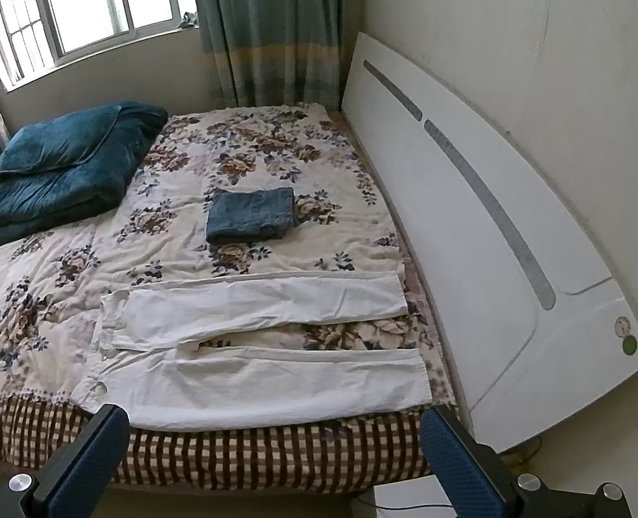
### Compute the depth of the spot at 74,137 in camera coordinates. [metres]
1.137 m

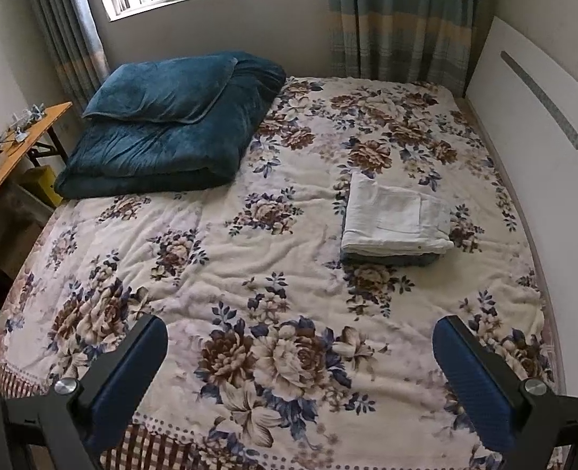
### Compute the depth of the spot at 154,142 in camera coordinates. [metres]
1.043 m

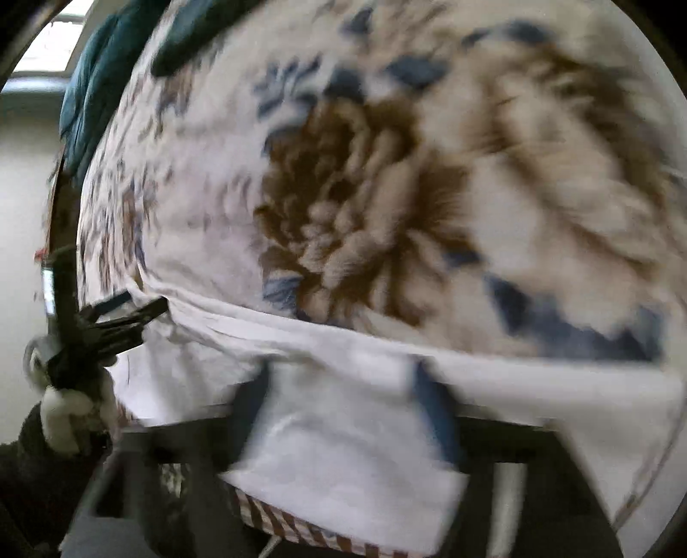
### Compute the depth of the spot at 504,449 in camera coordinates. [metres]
0.054 m

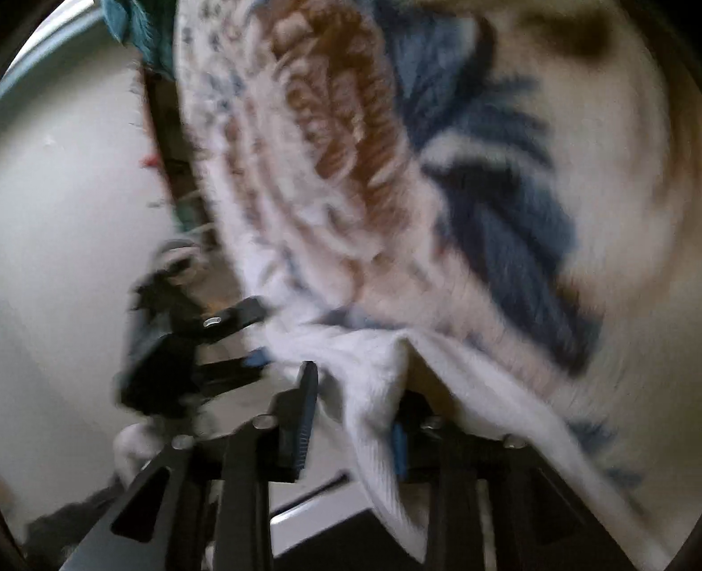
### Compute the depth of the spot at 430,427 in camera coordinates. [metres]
0.073 m

